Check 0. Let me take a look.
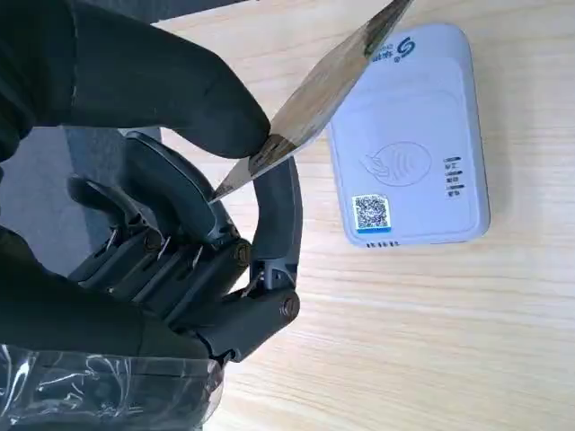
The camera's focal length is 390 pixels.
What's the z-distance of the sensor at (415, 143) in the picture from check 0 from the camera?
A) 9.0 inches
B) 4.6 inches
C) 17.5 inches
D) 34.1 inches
A
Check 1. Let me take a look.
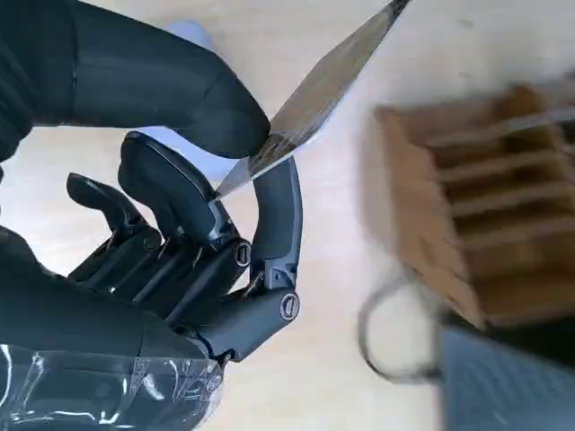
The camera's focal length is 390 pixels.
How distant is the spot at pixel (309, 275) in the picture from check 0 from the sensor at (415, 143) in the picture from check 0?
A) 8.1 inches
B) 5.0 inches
B
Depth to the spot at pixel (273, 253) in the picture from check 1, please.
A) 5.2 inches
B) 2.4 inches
A
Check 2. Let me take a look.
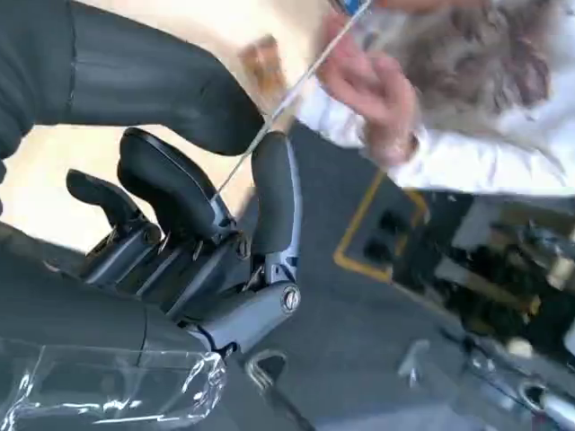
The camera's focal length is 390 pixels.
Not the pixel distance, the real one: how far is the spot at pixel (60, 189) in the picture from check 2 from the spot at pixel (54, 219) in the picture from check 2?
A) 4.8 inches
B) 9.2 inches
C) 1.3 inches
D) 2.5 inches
C
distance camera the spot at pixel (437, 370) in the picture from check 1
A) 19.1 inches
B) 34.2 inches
A
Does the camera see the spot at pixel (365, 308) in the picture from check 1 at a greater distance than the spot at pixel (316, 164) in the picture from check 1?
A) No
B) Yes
B
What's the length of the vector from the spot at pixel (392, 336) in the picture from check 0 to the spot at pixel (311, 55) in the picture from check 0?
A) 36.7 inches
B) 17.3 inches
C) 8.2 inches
C
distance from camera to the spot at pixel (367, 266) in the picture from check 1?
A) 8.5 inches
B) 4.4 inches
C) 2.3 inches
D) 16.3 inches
D
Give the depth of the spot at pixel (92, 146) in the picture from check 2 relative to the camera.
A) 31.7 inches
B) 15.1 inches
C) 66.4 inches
B
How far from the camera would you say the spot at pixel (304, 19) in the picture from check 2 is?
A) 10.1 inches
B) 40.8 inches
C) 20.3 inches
C
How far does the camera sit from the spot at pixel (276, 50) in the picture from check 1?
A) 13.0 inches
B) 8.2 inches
A
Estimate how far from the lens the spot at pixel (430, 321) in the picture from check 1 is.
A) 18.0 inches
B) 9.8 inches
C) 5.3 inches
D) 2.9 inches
A
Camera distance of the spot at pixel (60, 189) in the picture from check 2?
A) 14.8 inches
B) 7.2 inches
A
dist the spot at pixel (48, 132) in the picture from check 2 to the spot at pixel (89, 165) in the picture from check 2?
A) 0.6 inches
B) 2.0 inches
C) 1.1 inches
B
